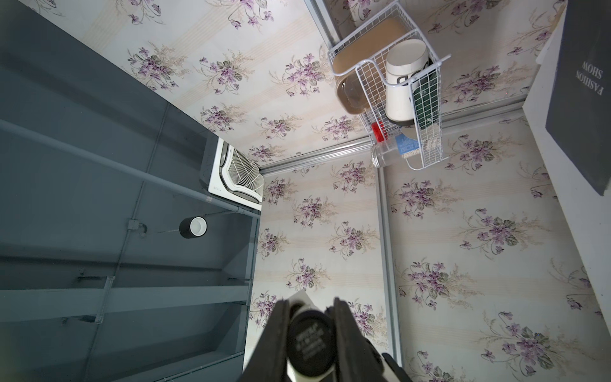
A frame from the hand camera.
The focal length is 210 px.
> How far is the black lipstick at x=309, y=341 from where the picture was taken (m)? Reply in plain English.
The camera is separated from the black lipstick at x=309, y=341 by 0.077 m.
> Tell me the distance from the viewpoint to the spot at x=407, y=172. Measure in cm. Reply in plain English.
The spot at x=407, y=172 sits 71.4 cm from the camera.
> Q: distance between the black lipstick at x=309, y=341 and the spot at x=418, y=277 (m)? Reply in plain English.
The Euclidean distance from the black lipstick at x=309, y=341 to the spot at x=418, y=277 measures 0.645 m.
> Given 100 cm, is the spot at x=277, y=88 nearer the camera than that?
yep
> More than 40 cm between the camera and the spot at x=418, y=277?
yep
